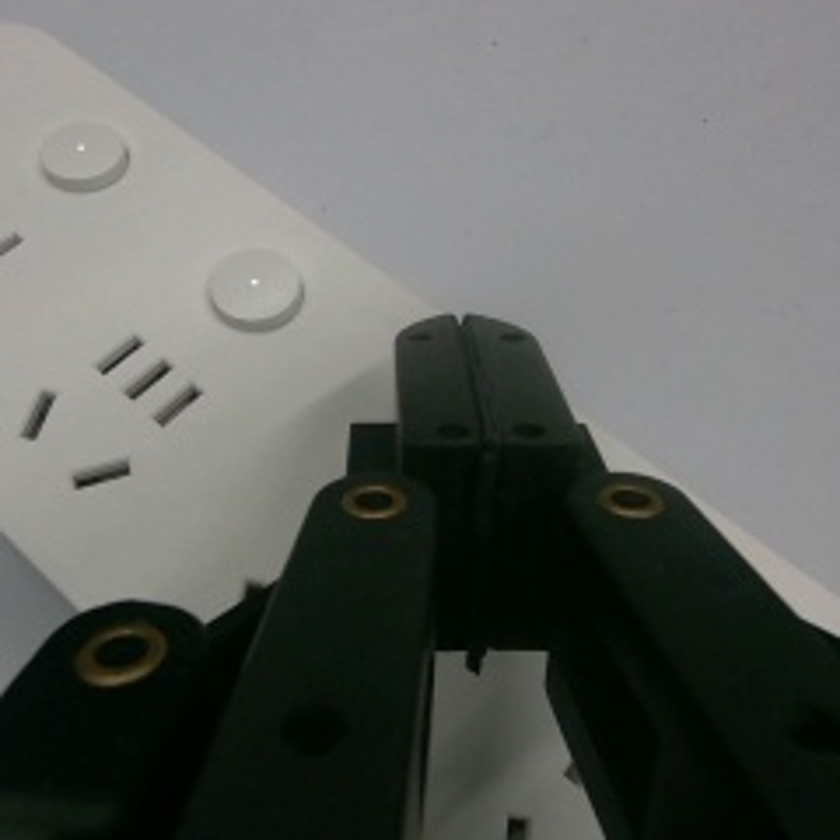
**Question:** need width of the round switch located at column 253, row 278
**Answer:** 14 mm

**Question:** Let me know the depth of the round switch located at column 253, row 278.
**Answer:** 118 mm

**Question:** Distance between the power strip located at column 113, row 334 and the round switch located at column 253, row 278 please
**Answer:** 23 mm

